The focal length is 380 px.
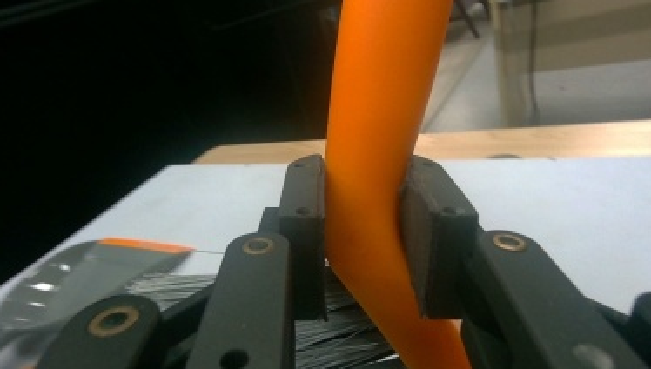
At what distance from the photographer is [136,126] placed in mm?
1131

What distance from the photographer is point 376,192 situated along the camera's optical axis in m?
0.090

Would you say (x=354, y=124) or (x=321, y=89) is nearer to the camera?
(x=354, y=124)

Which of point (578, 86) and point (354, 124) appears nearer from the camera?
point (354, 124)

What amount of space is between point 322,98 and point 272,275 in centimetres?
158.3

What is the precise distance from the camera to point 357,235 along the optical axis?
0.093 metres

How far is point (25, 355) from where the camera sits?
356 mm

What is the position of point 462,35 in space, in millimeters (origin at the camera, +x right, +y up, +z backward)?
(1191, 1297, -3282)

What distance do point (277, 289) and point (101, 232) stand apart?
566 mm

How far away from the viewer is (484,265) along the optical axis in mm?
67

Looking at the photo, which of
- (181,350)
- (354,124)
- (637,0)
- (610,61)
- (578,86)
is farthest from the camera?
(578,86)

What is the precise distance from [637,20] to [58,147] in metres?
1.647

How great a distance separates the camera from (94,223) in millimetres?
570

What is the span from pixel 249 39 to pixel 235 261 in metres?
1.416

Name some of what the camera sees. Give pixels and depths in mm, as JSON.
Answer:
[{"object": "brush", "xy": [383, 120], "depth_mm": 84}]

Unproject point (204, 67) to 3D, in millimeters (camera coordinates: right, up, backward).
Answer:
(-403, 392, -1274)

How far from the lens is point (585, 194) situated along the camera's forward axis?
0.968 ft

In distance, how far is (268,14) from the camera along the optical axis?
54.11 inches
